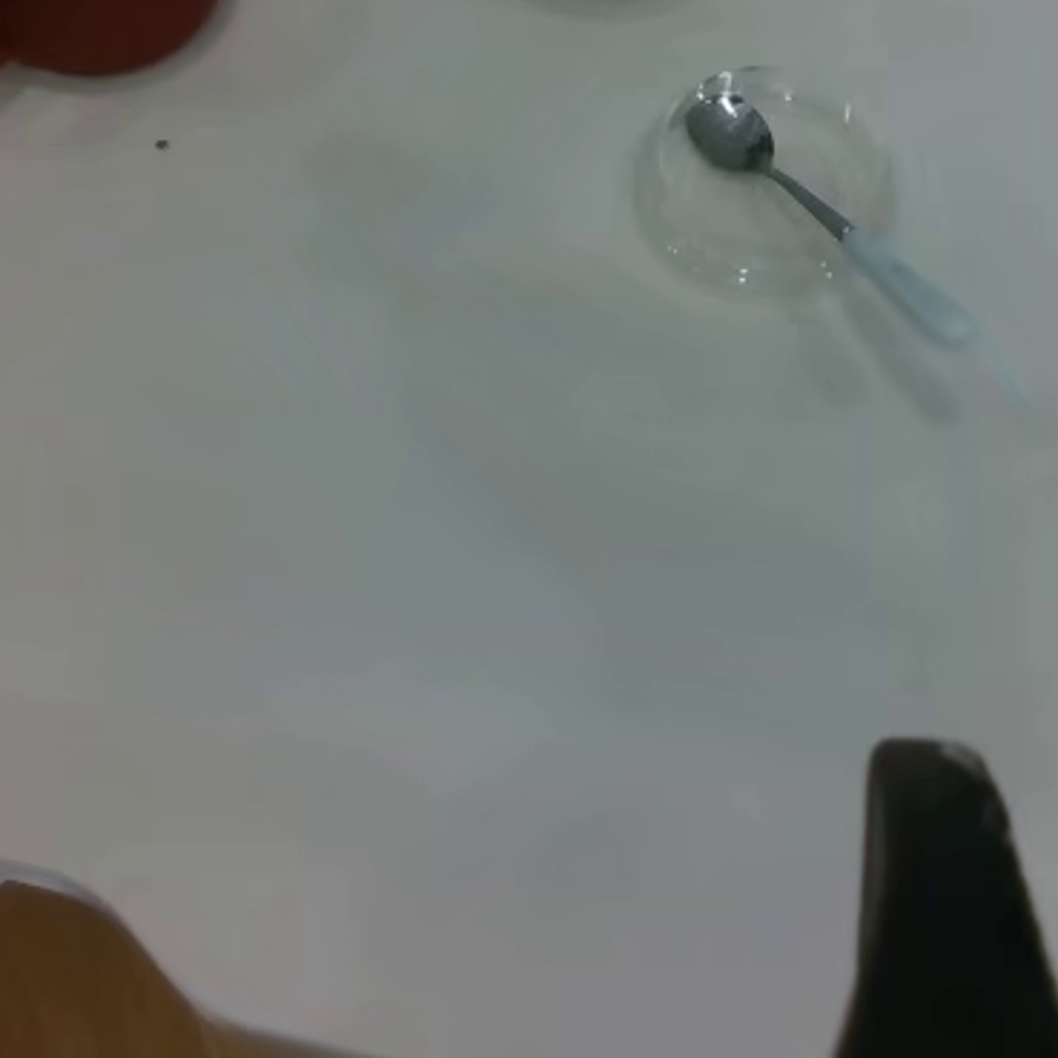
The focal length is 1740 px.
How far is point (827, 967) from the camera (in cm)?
44.9
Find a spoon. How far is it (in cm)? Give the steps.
Position in the image: (723, 124)
Opposite edges: (697, 102), (951, 346)
Apparent span = sqrt((951 - 697)^2 + (346 - 102)^2) = 352 px
True span ≈ 12.2 cm
Depth = focal length * true span / apparent span = 1740 * 12.2 / 352 = 60.3 cm
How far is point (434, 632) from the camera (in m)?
0.497
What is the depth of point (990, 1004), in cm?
9.0
